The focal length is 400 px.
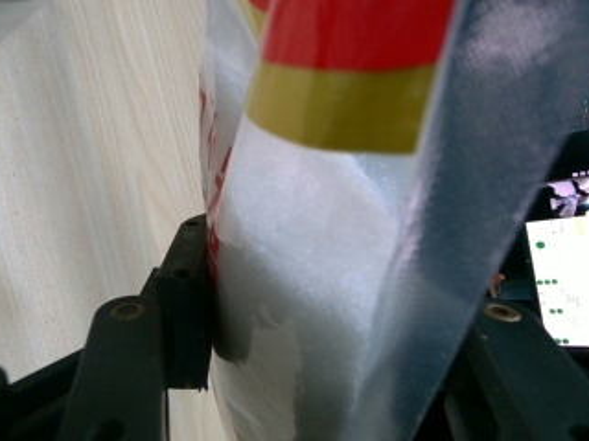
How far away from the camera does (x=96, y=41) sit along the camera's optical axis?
0.267 m

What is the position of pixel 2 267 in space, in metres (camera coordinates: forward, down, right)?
(0.192, 0.024, -0.151)

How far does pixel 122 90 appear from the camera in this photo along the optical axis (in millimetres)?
281

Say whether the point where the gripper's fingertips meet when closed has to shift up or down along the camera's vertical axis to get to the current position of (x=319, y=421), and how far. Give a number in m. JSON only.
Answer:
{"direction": "down", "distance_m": 0.029}

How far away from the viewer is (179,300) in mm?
73

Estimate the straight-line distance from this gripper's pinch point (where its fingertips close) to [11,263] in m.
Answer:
0.169

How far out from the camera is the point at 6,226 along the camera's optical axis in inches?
7.75

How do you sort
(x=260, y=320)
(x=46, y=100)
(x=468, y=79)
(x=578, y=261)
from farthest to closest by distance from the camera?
(x=578, y=261) → (x=46, y=100) → (x=260, y=320) → (x=468, y=79)

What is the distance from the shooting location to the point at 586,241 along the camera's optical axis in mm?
1358

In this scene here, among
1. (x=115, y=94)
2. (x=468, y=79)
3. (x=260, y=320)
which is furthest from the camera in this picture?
(x=115, y=94)

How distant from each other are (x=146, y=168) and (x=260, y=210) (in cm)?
25.3

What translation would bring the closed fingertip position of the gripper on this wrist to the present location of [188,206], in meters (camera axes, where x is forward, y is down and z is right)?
(0.212, -0.018, -0.085)

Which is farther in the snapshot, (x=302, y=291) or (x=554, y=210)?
(x=554, y=210)

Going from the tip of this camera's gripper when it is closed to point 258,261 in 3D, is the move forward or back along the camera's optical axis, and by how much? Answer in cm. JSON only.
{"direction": "back", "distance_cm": 4.6}

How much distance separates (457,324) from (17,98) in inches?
9.86

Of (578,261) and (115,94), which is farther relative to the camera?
(578,261)

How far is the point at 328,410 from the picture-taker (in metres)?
0.070

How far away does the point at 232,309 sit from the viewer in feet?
0.245

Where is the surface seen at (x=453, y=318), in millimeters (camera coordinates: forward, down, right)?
(63, 15, 24)

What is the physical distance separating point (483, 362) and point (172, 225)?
0.888 feet

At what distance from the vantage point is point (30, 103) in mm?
218

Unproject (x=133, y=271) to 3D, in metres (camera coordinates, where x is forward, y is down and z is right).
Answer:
(0.266, 0.035, -0.111)

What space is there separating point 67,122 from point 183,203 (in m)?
0.108

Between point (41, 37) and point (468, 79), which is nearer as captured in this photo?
point (468, 79)

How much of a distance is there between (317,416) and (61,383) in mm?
44

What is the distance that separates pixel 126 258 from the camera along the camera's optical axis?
261mm
